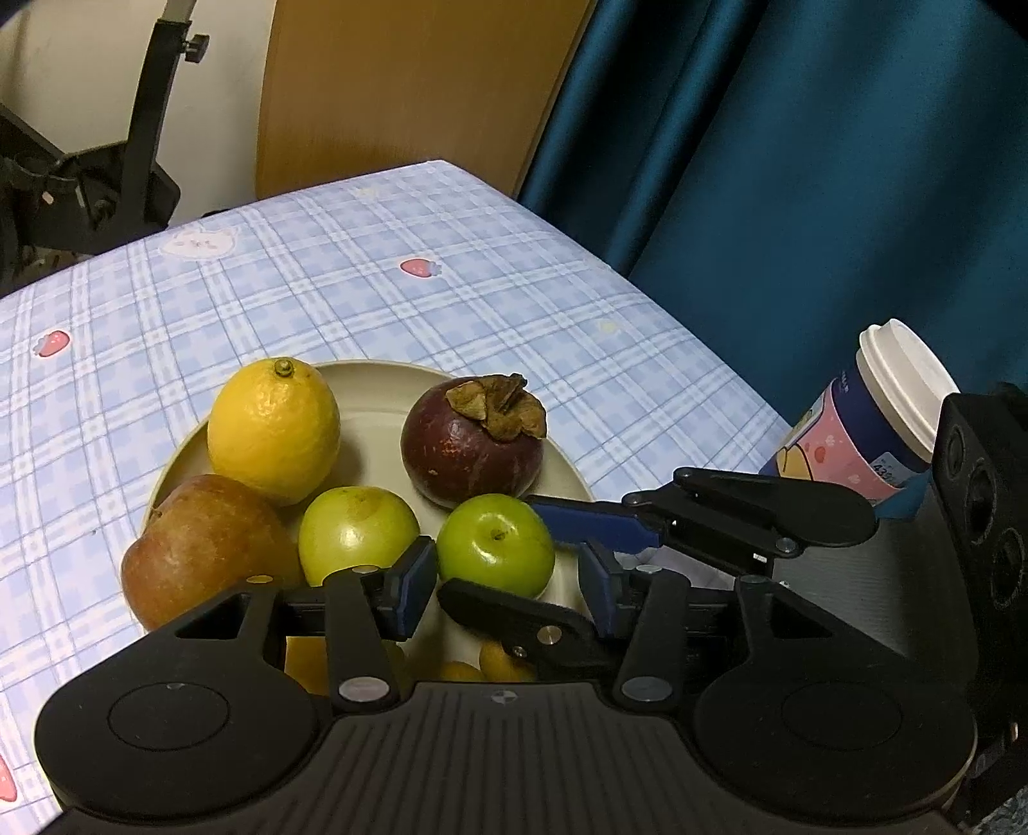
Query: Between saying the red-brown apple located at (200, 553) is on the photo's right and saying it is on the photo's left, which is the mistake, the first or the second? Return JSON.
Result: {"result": "the first"}
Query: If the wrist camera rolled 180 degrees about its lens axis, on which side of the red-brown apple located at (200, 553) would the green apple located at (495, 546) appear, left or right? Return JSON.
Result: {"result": "left"}
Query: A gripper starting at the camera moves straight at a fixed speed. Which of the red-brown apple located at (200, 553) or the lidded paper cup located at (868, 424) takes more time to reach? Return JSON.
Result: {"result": "the lidded paper cup"}
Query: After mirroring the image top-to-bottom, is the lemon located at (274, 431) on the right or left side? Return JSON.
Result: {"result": "left"}
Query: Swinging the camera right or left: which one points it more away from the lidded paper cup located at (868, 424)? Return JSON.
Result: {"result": "left"}
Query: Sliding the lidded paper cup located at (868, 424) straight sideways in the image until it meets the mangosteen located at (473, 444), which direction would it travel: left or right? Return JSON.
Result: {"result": "left"}
